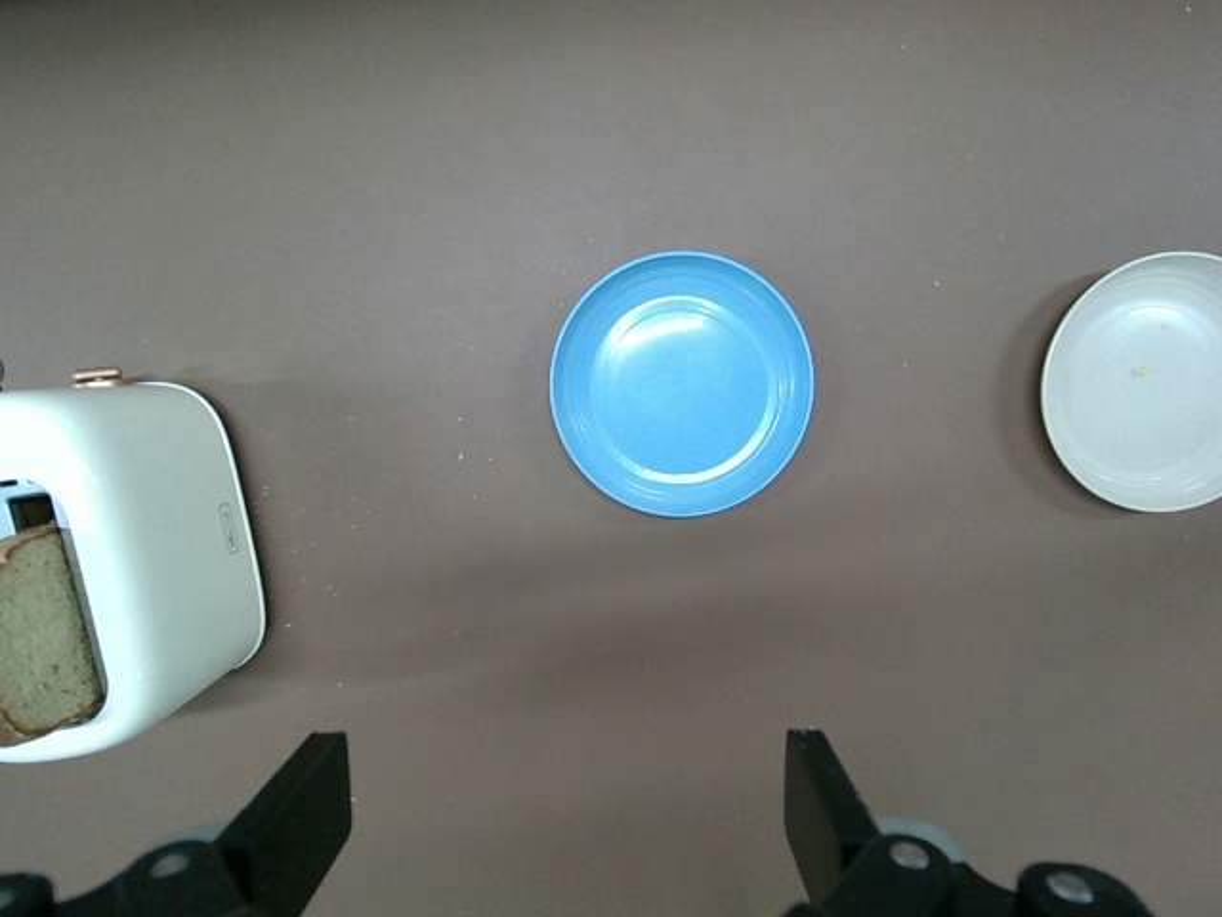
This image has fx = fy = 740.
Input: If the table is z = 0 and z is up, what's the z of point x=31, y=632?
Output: Its height is 7.4 in.
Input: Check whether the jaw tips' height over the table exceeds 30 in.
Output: no
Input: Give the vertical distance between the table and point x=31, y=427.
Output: It's 6.4 in up.
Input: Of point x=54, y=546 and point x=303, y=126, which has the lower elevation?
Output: It's point x=303, y=126.
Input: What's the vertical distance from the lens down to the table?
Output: The camera is at 22.9 in.
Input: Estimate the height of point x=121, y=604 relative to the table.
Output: Its height is 6.2 in.
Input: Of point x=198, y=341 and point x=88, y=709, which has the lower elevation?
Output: Point x=198, y=341 is lower.
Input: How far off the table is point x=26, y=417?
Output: Its height is 6.3 in.
